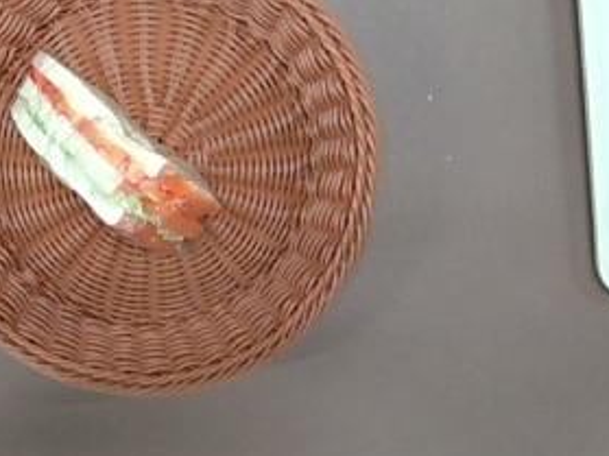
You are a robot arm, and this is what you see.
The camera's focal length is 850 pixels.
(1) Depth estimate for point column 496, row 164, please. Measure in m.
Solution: 0.615 metres
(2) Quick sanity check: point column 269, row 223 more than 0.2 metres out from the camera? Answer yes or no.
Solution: Yes
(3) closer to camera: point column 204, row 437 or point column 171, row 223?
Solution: Point column 171, row 223
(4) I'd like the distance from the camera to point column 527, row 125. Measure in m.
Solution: 0.614 metres
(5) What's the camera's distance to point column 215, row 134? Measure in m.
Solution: 0.567 metres
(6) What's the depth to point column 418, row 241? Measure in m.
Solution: 0.616 metres
